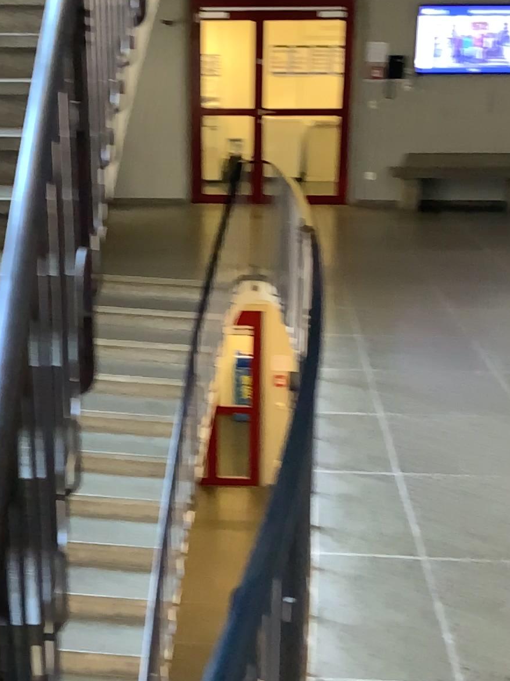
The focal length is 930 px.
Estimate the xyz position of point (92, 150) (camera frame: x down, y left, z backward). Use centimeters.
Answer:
(-58, 50, -281)

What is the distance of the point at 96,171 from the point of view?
2828 mm

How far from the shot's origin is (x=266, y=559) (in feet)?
5.90

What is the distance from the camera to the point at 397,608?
2.88 metres

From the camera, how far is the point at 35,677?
1.34 meters

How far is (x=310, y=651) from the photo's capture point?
263cm

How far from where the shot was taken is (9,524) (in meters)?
1.35

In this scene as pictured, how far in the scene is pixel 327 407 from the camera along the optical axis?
14.9 ft

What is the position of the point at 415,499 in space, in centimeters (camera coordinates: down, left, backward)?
(61, -61, -360)

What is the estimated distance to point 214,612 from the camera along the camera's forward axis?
125cm

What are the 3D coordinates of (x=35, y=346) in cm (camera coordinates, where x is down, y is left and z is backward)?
(1, 36, -152)

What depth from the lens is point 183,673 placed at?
3.90 feet
